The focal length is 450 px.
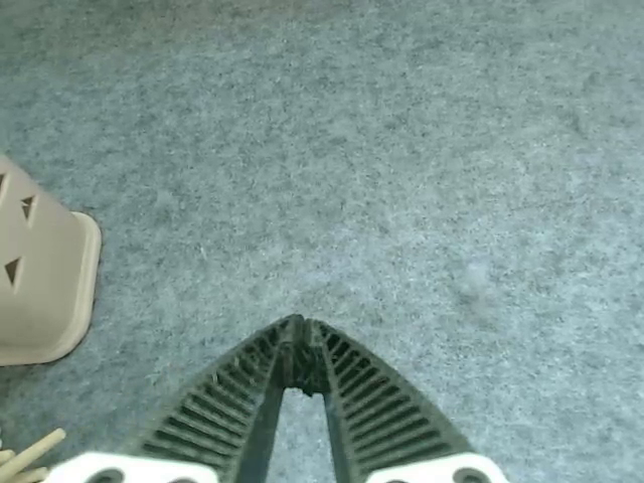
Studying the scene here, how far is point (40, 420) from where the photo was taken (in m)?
0.18

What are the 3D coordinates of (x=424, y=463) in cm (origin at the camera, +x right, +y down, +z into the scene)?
(1.5, 3.6, 7.4)

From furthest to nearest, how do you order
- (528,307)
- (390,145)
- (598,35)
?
(598,35) > (390,145) > (528,307)

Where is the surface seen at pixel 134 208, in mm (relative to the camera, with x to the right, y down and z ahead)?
(-99, -16, 225)

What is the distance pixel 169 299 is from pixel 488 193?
15.5cm

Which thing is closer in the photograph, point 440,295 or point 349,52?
point 440,295

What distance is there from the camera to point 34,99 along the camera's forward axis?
0.26 m

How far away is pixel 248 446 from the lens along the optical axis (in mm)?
81

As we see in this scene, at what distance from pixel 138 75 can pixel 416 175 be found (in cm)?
17.2

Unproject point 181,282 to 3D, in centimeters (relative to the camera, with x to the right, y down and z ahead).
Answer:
(-6.9, 1.8, 20.7)

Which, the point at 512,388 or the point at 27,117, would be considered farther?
the point at 27,117

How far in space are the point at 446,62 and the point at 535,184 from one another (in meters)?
0.09

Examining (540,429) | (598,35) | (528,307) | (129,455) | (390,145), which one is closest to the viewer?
(129,455)

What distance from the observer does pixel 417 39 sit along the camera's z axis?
26.1 cm

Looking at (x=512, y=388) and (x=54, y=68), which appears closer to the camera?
(x=512, y=388)

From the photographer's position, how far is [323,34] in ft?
0.88

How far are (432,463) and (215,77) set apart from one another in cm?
24.1

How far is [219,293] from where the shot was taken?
203 millimetres

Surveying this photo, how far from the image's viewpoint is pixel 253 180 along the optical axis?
22.7 centimetres

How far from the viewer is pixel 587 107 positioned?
232mm

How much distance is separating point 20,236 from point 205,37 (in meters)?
0.17

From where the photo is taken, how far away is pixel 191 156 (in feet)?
0.78
